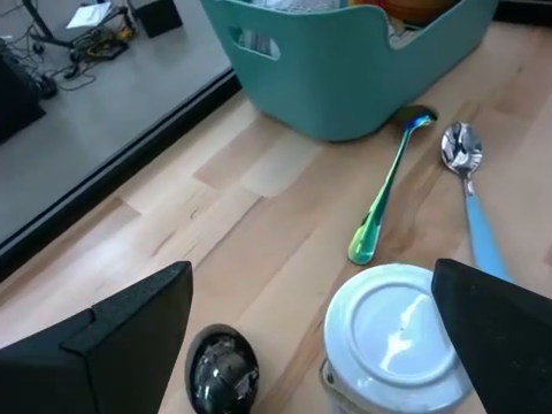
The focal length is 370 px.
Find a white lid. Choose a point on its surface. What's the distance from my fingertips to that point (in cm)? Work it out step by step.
Where the fingertips would meet: pixel (316, 275), depth: about 11.0 cm
White lid: pixel (391, 357), depth: about 10.1 cm
Ahead = object depth - fingertip depth = 10.1 - 11.0 = -0.9 cm
Right of the fingertips: about 2.0 cm
Down from the fingertips: about 2.1 cm
Straight-line distance = sqrt(ahead^2 + right^2 + down^2) = sqrt((-0.9)^2 + 2.0^2 + 2.1^2) = 3.0 cm
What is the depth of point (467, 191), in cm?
26.0
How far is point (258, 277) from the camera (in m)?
0.251
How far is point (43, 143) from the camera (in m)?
2.123
